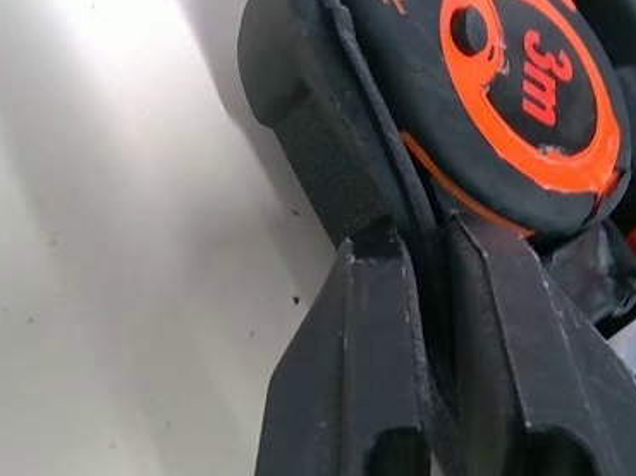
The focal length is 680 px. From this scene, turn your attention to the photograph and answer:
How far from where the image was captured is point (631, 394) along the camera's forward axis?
0.209ft

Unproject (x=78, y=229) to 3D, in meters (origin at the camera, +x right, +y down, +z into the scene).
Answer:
(-0.035, -0.001, 0.103)

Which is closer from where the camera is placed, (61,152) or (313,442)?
(313,442)

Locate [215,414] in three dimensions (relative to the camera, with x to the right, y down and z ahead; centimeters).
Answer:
(-1.5, 2.6, 10.4)

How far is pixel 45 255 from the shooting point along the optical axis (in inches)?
3.96

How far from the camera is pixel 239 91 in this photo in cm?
11.7

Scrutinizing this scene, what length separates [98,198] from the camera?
0.345ft

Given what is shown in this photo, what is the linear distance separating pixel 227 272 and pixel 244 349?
1.2 centimetres

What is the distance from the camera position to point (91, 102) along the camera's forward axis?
0.355 feet

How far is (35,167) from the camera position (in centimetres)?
10.3

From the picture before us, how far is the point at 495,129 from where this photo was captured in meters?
0.104

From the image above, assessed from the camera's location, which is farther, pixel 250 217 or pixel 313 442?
pixel 250 217

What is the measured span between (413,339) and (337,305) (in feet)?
0.044

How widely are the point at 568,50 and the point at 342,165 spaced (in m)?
0.046

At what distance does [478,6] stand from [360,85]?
1.14 inches

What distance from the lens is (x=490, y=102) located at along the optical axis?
0.106 metres

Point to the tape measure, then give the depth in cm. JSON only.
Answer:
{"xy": [516, 79], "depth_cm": 10.8}
